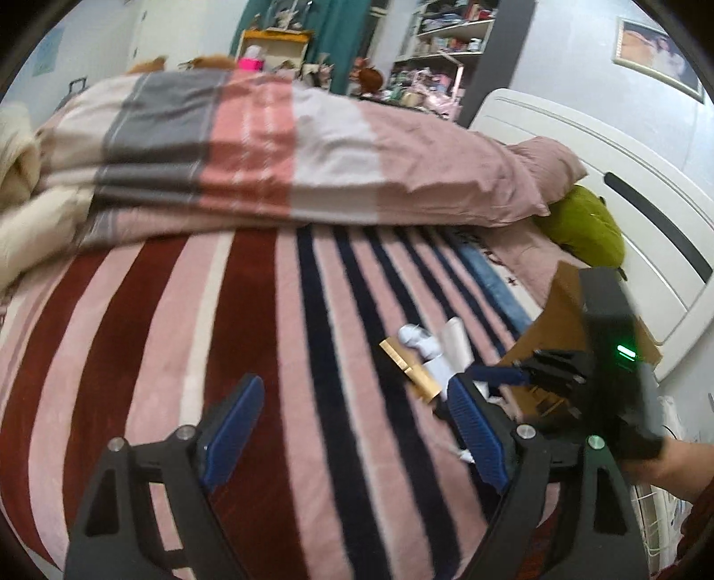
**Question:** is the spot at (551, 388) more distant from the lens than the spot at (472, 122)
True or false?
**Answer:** False

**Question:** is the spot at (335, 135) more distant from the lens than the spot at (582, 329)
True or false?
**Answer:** True

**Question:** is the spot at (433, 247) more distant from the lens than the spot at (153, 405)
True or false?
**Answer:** True

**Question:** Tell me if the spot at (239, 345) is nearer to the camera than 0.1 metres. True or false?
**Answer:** False

